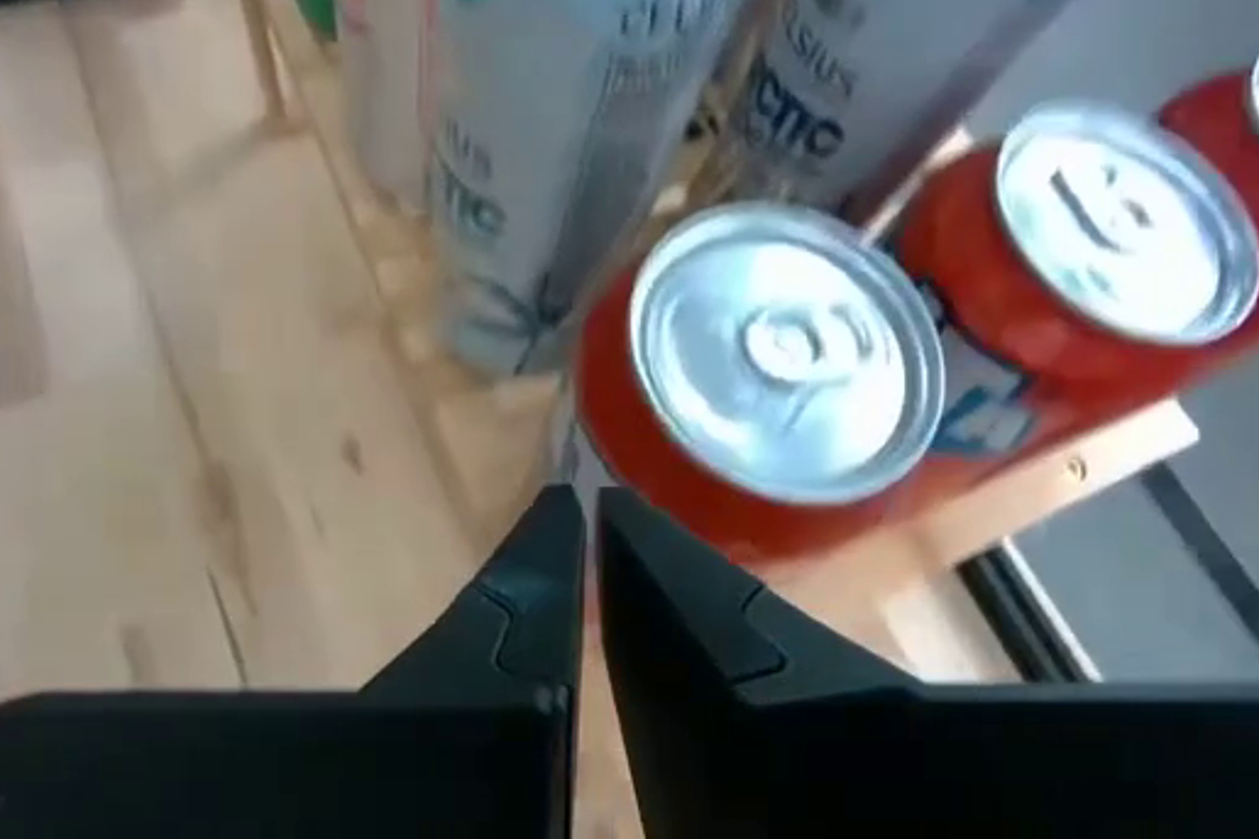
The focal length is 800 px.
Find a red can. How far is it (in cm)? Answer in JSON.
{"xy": [1079, 248], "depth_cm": 15.0}
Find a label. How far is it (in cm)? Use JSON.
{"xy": [991, 419], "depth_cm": 16.6}
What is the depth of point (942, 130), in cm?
19.8
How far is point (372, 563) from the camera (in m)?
0.390
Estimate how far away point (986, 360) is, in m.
0.157
